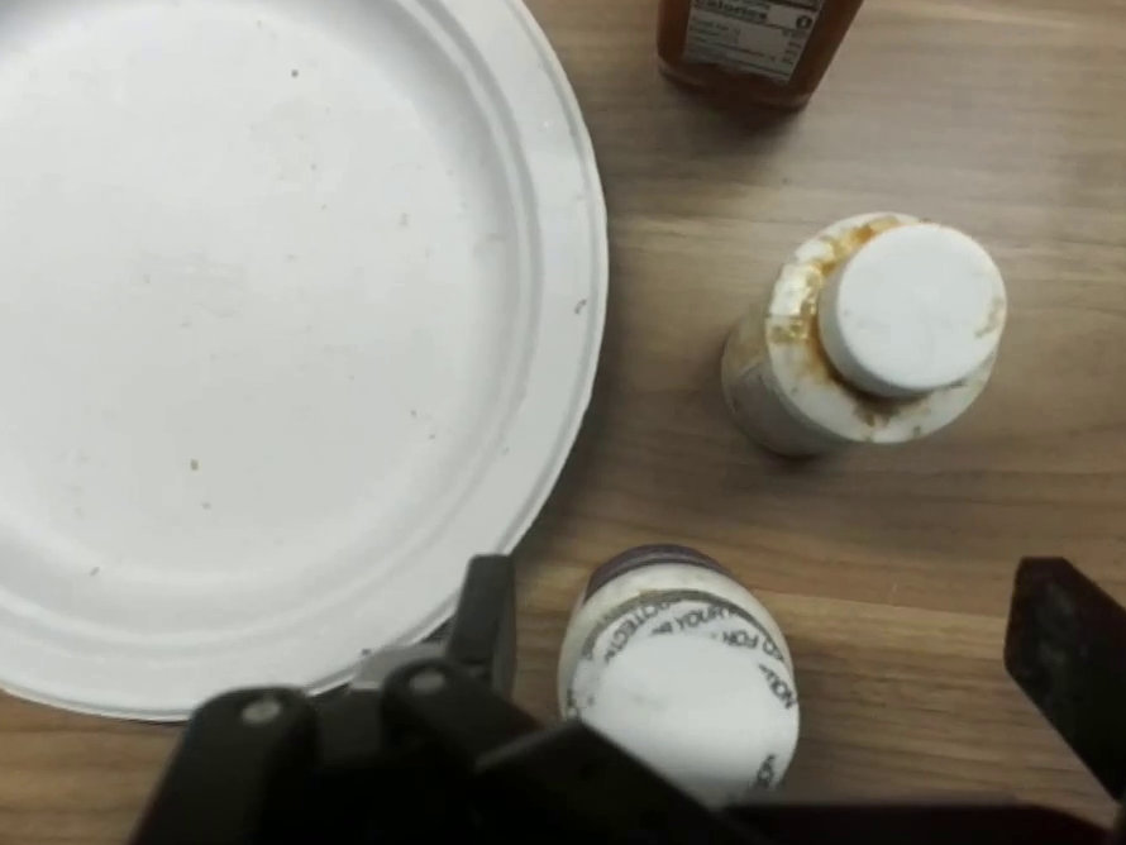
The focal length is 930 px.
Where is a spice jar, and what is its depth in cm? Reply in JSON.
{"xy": [859, 356], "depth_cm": 14.4}
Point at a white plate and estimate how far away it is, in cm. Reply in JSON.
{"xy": [190, 232], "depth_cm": 24.2}
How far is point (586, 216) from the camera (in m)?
0.220
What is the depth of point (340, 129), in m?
0.241
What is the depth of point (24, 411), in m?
0.242
